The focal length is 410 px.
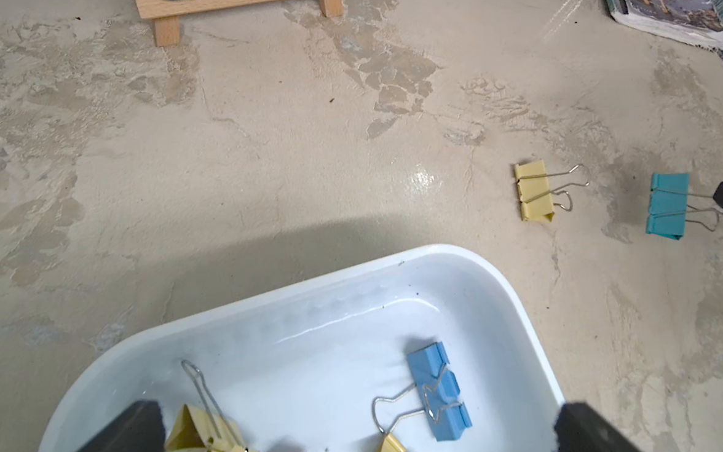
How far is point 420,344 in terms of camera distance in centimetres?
28.8

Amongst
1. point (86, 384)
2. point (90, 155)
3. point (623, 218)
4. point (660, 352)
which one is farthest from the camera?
point (623, 218)

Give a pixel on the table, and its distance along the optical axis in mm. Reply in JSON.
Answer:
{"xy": [240, 149], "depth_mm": 319}

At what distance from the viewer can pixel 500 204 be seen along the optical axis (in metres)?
0.365

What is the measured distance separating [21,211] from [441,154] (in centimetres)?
31.1

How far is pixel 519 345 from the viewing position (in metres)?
0.248

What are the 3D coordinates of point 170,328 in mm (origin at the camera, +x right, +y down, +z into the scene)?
(-88, 43, 195)

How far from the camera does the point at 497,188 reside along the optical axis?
37.0 centimetres

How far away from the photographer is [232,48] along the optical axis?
0.348 metres

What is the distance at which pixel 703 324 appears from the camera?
0.378 meters

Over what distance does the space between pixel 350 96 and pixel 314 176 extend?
0.085 meters

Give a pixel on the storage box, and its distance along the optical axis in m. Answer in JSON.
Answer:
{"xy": [430, 255], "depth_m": 0.246}

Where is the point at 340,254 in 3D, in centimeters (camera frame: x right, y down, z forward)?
(-1.6, 1.8, 31.2)

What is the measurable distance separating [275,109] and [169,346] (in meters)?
0.198

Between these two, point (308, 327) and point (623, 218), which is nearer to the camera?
point (308, 327)

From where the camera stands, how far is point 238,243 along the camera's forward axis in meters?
0.295

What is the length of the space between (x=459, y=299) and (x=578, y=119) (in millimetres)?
268

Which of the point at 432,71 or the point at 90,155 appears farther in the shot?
the point at 432,71

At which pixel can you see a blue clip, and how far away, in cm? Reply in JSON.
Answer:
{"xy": [438, 392], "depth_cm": 26.4}

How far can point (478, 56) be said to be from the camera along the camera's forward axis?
422mm
